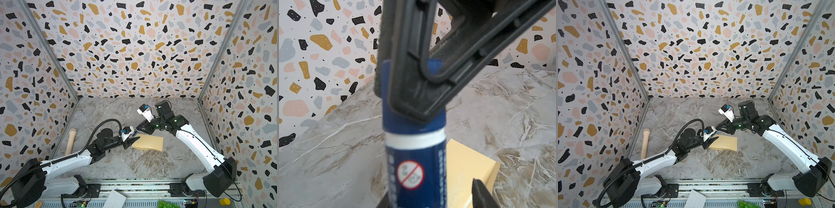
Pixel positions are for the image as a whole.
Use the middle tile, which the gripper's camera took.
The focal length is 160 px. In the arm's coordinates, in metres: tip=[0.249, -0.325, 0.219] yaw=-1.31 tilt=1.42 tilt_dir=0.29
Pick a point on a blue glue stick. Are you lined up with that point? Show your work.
Blue glue stick: pixel (415, 171)
Going straight down, the gripper lands at: (437, 192)
Gap right in the image ≈ 0.000 m
Gap up in the image ≈ -0.016 m (as if seen from straight overhead; perspective puts the point's pixel above the landing spot)
Image right, in the arm's axes = (cos(yaw), sin(yaw)) = (cos(-1.31), sin(-1.31)) = (0.258, -0.966)
Image up, in the arm's axes = (-sin(yaw), cos(yaw)) = (0.966, 0.258)
Move = gap right · image right + gap up · image up = 0.000 · (0.258, -0.966) + (-0.016) · (0.966, 0.258) = (-0.015, -0.004) m
Goal = tip + move = (0.249, -0.325) + (-0.015, -0.004) = (0.234, -0.329) m
Length of the move = √((-0.015)² + (-0.004)²) = 0.016 m
Lined up (within 0.02 m)? 0.016 < 0.02, so yes
